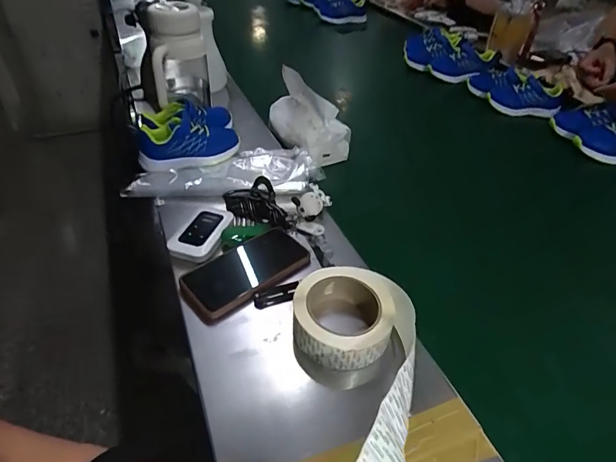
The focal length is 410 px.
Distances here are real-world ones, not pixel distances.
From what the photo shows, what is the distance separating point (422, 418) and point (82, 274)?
1.80 metres

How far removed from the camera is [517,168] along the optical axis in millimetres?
996

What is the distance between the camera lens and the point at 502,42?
128.2 cm

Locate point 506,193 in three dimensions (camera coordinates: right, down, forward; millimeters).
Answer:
(488, -91, 1012)

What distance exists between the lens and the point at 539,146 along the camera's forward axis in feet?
3.16

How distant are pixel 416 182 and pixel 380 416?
2.726ft

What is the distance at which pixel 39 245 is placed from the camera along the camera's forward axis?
1.79 meters

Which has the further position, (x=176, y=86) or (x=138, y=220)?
(x=138, y=220)

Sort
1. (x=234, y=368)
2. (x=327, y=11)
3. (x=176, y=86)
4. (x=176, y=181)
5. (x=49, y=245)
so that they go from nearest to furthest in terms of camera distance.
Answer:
(x=234, y=368) < (x=176, y=181) < (x=176, y=86) < (x=327, y=11) < (x=49, y=245)

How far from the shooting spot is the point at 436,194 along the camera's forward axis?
1056 millimetres

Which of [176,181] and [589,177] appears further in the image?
[589,177]

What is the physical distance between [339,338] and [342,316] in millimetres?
95

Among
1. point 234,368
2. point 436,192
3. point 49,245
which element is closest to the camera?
point 234,368

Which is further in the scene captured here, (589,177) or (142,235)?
(142,235)

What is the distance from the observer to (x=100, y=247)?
183.9 cm

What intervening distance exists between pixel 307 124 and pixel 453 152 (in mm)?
465

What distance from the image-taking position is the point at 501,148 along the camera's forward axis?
100.2 centimetres

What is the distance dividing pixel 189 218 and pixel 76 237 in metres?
1.49

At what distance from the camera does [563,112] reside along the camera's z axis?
3.149 ft

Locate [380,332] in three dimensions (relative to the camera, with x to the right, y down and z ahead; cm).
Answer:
(7.3, 10.2, 41.5)

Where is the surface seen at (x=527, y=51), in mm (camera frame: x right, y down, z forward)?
(718, -588, 1350)

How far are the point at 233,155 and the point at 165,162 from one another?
124 mm

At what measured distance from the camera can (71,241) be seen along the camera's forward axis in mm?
1814
